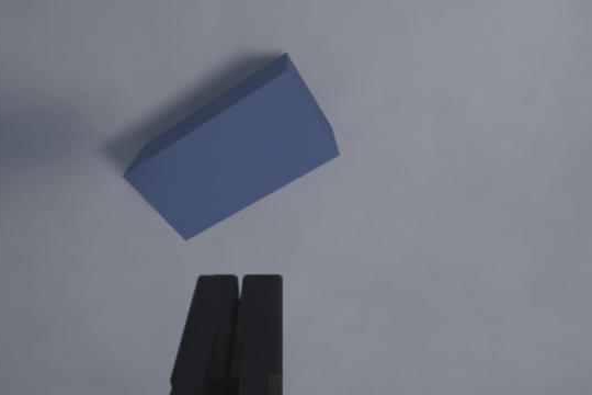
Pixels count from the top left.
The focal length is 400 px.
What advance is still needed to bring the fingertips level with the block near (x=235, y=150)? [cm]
about 9.5 cm
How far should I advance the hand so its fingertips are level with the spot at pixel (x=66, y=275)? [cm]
about 13.2 cm
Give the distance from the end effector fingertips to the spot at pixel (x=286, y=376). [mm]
about 254 mm
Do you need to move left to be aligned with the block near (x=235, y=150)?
yes
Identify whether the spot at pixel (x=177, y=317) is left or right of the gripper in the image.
left
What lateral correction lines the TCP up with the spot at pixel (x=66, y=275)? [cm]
left 13.2 cm
